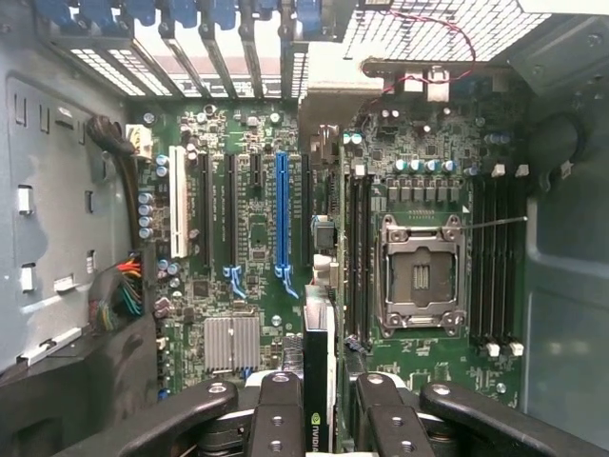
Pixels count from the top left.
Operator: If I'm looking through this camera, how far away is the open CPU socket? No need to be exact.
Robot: 31 centimeters
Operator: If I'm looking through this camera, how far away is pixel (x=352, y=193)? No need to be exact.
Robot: 30 centimeters
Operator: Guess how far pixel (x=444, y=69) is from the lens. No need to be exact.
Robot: 28 centimeters
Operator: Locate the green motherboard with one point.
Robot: (x=257, y=286)
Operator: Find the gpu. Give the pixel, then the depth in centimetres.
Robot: (x=319, y=381), 12 centimeters
